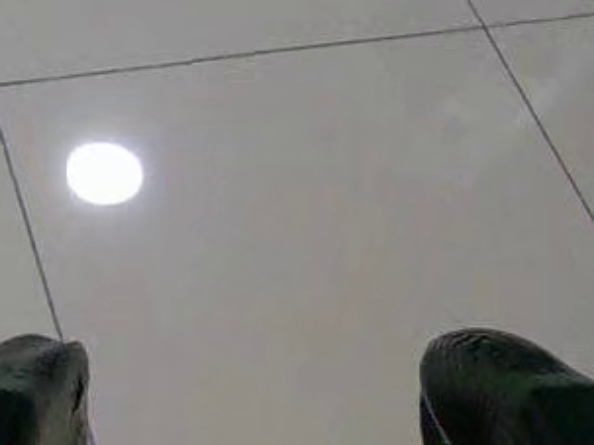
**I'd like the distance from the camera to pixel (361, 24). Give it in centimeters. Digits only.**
91.4

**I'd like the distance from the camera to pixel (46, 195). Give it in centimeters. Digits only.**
67.9

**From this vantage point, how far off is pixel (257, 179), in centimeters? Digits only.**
77.0

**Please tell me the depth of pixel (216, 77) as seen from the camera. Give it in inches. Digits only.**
32.1

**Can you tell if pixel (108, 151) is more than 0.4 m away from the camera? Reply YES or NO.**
YES

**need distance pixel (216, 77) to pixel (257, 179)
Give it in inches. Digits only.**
4.8

